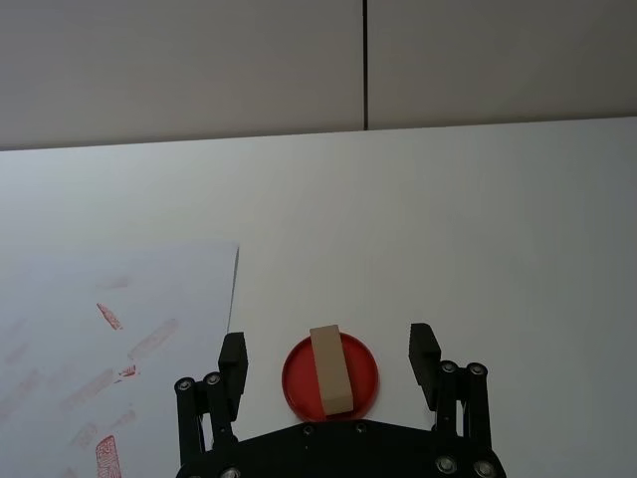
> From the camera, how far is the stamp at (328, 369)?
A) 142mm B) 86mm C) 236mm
C)
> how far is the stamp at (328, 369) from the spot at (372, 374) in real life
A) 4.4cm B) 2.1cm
A)
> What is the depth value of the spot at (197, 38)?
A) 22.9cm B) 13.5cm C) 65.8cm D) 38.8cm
D)
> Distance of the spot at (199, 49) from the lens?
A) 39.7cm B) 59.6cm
A)
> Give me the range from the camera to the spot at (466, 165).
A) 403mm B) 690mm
A)
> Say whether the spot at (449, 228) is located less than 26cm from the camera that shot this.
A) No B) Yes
A)
